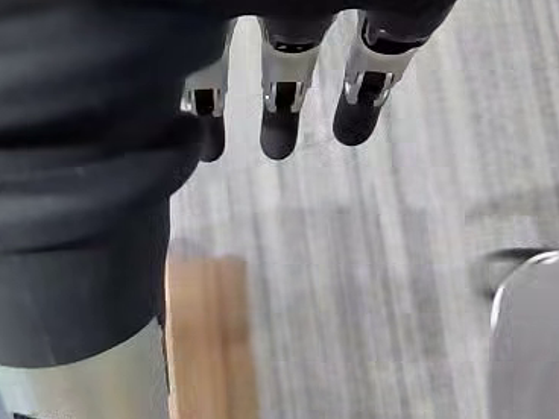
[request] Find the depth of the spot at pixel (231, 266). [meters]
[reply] About 0.767 m.
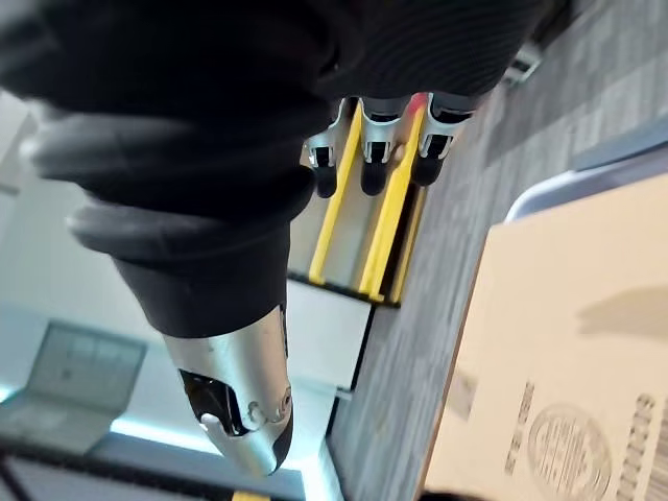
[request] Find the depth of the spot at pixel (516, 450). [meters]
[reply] About 0.246 m.
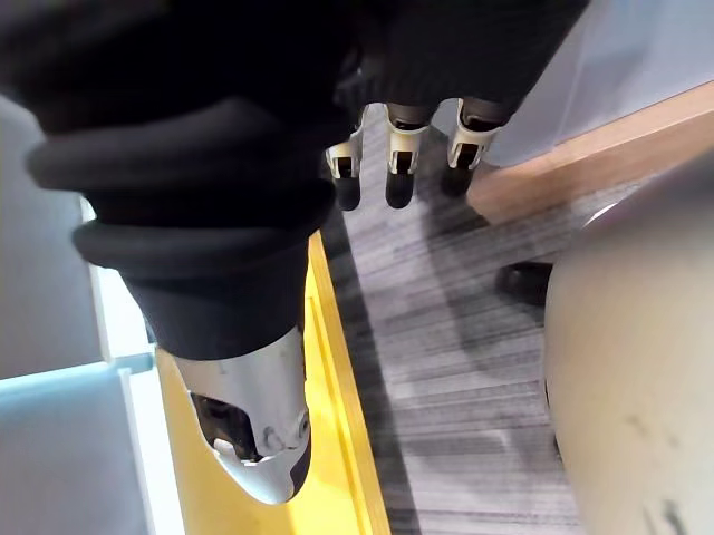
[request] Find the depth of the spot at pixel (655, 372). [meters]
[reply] About 0.089 m.
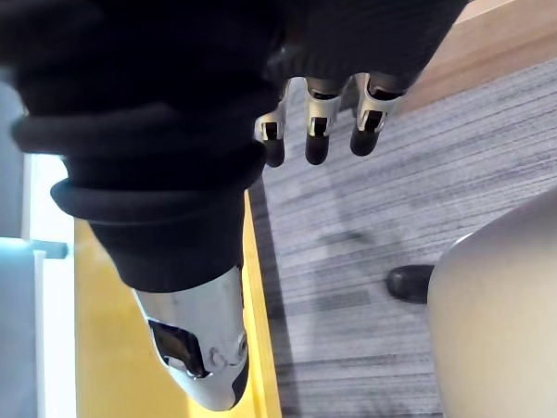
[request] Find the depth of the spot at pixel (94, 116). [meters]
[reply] About 0.040 m.
